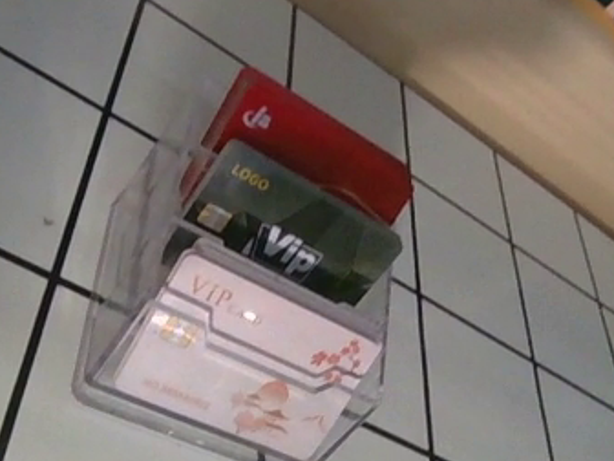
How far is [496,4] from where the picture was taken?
559mm

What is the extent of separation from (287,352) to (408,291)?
0.540 feet

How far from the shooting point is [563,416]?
0.451 m

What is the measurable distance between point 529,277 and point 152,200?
13.12 inches

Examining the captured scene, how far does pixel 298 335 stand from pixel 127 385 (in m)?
0.064

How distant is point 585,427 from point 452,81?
0.923 ft

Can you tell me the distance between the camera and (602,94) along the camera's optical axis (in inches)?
24.09

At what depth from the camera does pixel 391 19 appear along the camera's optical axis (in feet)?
1.846

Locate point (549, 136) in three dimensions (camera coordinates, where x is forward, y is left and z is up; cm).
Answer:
(63.9, -19.7, 7.5)

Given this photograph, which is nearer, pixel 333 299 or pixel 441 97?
pixel 333 299

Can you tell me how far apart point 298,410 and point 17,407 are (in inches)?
4.09

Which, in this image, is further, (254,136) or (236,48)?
(236,48)

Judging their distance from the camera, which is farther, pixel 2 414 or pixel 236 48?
pixel 236 48

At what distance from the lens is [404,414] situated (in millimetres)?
352

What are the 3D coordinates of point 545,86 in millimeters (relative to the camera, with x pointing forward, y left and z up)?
(606, -183, 109)

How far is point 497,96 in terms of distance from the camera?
24.06 inches

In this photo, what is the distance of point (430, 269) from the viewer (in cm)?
44.1

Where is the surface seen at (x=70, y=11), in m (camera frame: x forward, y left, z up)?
(0.352, 0.115, 0.106)

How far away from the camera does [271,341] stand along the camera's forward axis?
0.258m

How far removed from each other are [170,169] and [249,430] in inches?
4.01

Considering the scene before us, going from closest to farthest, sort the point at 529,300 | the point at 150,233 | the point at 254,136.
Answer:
the point at 150,233
the point at 254,136
the point at 529,300

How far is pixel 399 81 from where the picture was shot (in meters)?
0.553

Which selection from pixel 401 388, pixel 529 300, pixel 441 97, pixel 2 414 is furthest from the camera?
pixel 441 97
